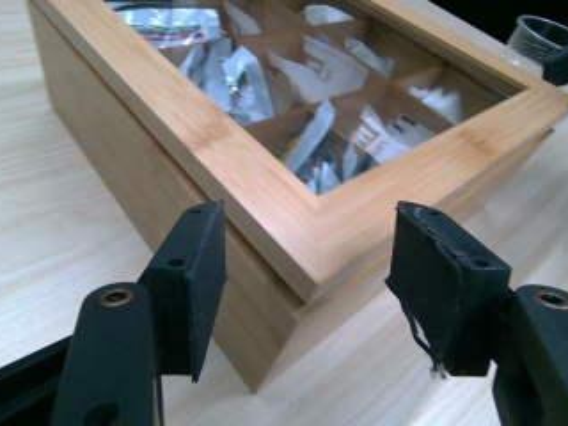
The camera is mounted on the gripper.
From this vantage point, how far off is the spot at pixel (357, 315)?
~208mm.
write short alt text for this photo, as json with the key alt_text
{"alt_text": "a robot gripper near the corner of a wooden box with compartments full of small packets"}
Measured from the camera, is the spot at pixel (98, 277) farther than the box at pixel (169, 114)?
Yep.
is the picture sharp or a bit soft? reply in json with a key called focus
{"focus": "a bit soft"}
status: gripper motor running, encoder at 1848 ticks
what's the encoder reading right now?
the encoder is at 1848 ticks.
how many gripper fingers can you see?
two fingers
